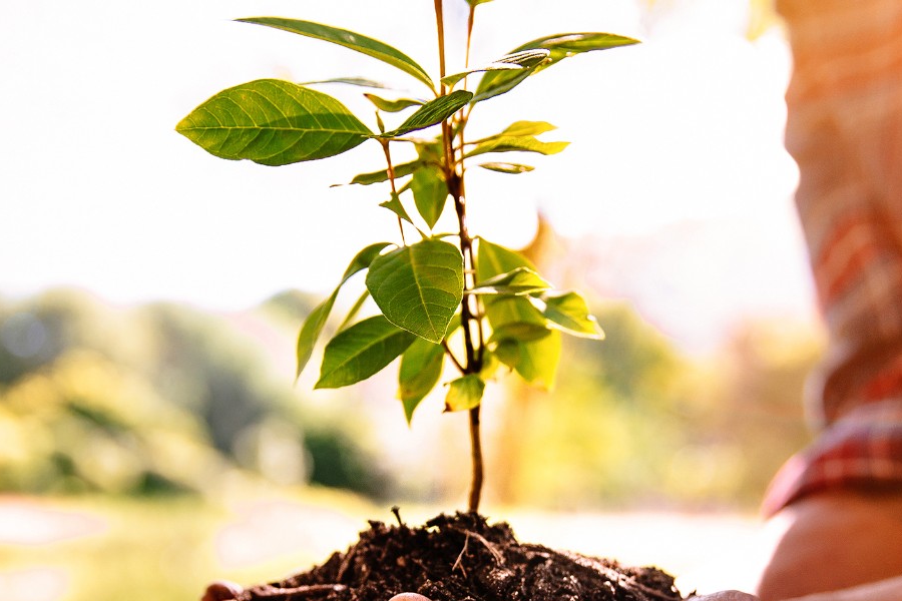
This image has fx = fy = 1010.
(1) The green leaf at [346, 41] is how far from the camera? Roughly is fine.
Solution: 33 centimetres
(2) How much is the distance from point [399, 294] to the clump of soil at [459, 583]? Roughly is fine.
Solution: 11 centimetres
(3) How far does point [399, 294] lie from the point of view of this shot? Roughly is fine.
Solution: 32 centimetres
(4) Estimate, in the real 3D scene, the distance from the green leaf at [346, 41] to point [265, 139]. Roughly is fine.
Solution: 4 centimetres
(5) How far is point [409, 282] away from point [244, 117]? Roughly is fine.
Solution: 7 centimetres
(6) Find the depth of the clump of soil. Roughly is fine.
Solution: 36 centimetres
